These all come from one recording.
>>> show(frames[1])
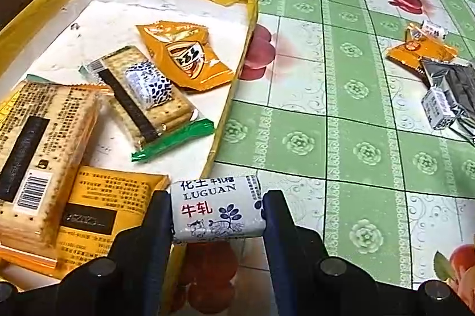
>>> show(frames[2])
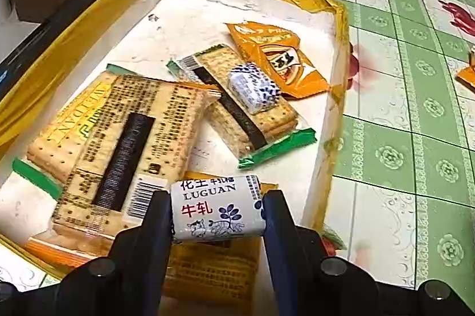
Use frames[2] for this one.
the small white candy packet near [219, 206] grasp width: 3.0 cm
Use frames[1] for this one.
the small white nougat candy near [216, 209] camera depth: 11.1 cm
